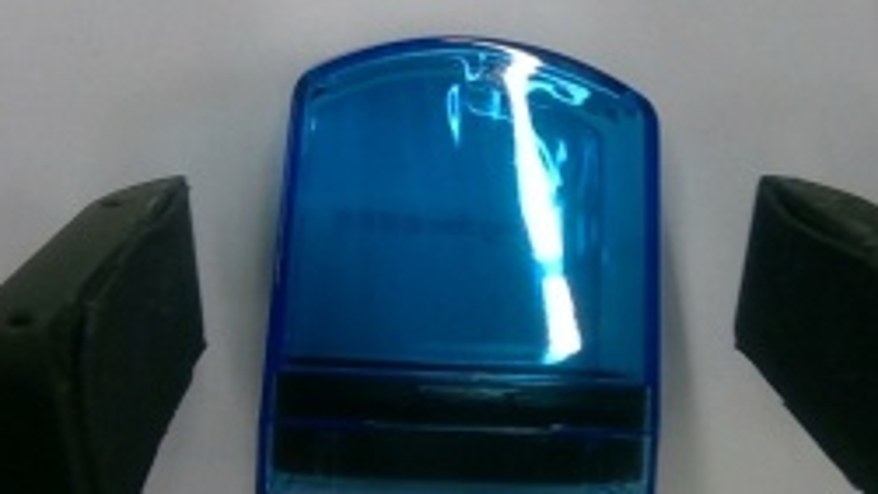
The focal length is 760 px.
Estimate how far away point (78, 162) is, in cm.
10.7
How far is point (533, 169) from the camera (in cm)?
9.7
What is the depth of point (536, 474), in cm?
9.6
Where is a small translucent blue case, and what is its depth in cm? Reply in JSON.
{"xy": [463, 282], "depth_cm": 9.6}
